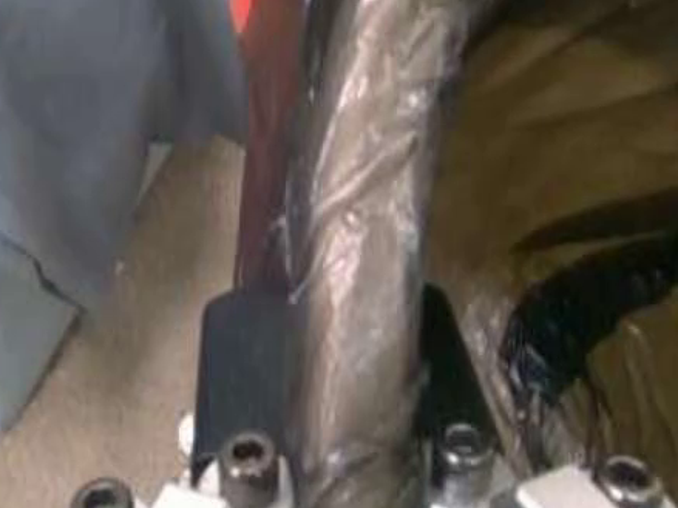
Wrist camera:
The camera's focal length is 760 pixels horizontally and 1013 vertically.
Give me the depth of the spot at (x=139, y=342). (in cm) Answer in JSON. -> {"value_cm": 57.6}
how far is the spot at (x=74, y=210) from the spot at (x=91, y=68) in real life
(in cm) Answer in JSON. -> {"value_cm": 5.0}
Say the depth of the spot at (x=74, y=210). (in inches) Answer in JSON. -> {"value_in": 13.0}
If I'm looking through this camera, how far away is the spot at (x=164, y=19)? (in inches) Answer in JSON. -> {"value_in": 12.4}
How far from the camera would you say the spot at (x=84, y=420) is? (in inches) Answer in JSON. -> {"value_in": 20.8}
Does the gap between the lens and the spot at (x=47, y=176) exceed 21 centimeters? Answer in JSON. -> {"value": true}
